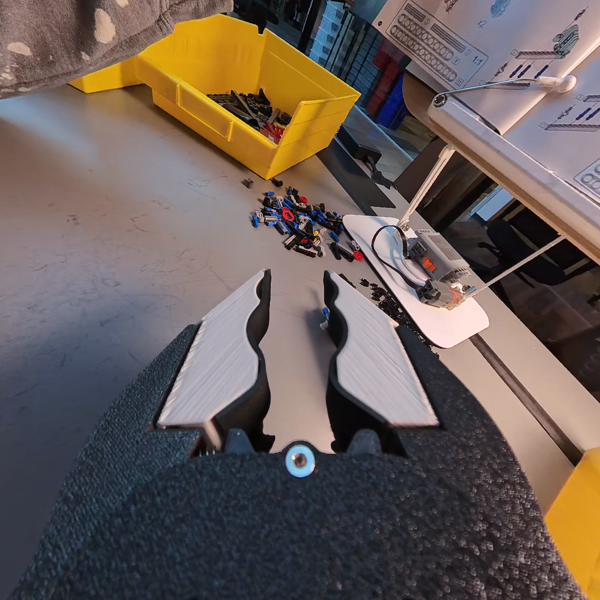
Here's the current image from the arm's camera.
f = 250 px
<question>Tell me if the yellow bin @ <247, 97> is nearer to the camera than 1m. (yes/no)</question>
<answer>yes</answer>
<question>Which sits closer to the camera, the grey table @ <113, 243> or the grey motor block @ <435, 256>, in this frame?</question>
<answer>the grey table</answer>
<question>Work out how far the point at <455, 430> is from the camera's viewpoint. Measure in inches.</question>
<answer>It's about 2.4in away.</answer>
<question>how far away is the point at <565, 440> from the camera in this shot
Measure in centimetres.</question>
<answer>It's 27.8cm away.</answer>
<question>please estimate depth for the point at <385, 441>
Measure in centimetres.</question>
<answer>6.4cm from the camera.</answer>
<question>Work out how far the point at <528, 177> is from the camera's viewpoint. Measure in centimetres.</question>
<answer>It's about 21.1cm away.</answer>
